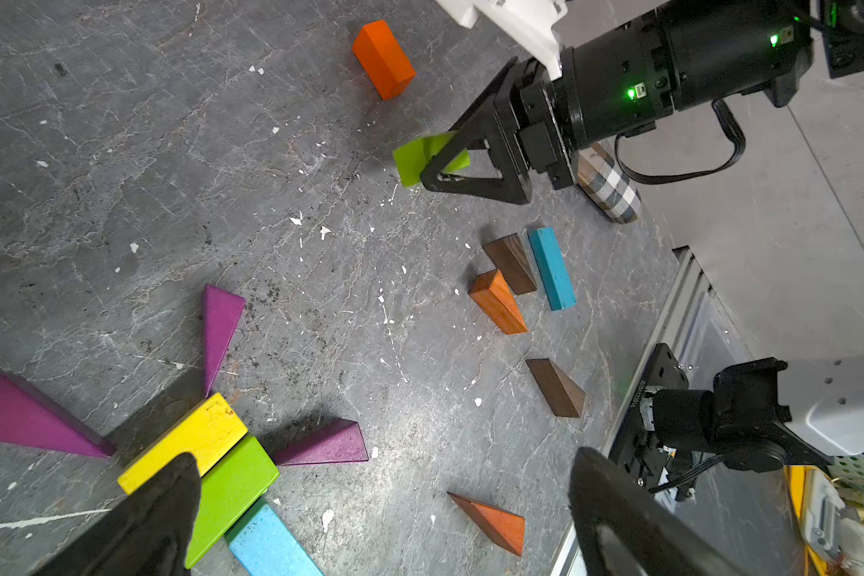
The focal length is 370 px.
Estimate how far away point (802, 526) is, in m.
0.572
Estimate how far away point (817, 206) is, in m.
0.499
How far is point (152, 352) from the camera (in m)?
0.233
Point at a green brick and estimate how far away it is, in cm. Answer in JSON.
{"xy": [239, 478], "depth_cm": 21.4}
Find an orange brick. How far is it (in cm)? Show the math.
Position in the image: (377, 50)
Endpoints: (365, 70), (401, 48)
Span in pixels = √((401 − 365)² + (70 − 48)²) = 42 px
Actual span ≈ 3.9 cm
Depth = focal length × actual span / span in pixels = 370 × 3.9 / 42 = 34.4 cm
